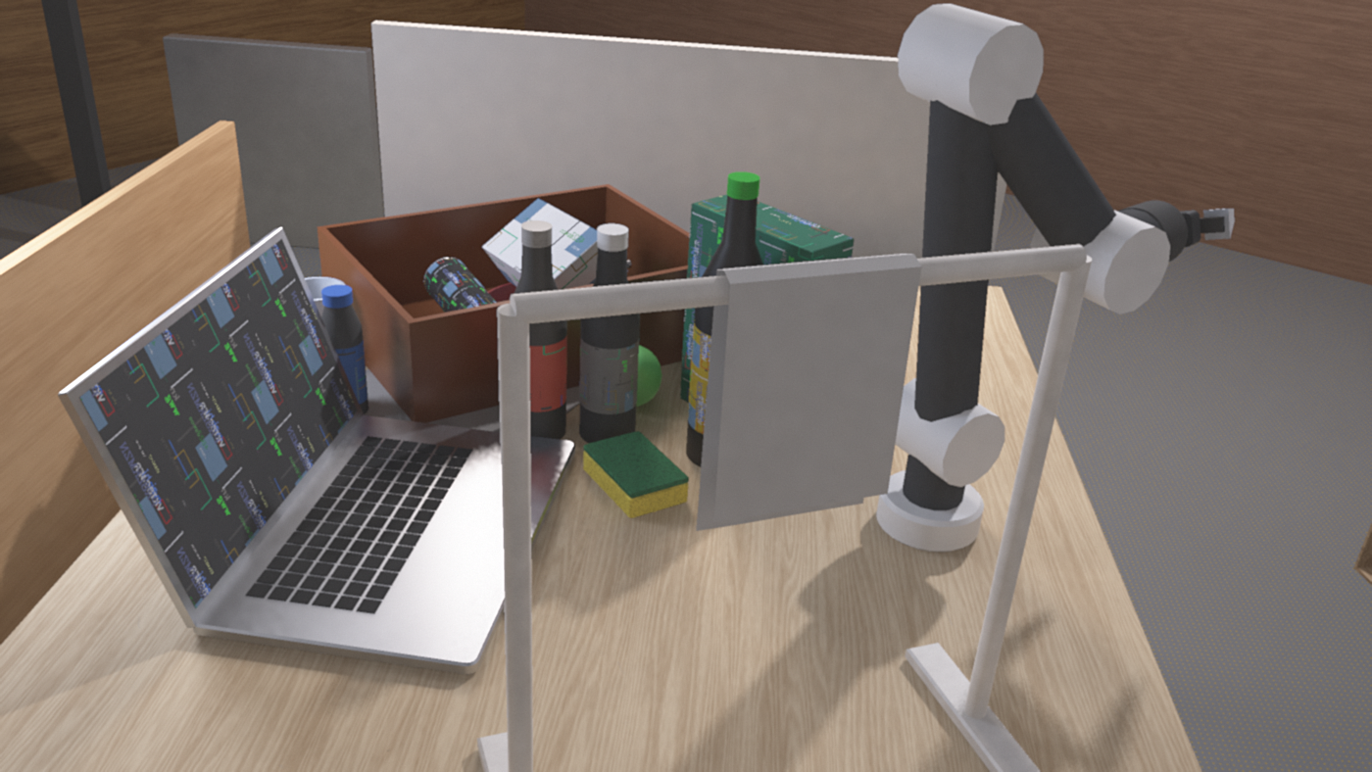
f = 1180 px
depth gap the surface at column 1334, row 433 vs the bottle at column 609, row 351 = 164.3 centimetres
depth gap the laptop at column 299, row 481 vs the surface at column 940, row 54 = 22.1 centimetres
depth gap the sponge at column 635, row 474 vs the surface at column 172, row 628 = 18.5 centimetres
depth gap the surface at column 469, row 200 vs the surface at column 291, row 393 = 70.7 centimetres
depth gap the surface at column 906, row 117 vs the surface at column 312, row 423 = 57.3 centimetres
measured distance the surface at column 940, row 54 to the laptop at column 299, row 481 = 68.6 centimetres
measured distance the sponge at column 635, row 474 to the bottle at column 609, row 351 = 13.2 centimetres
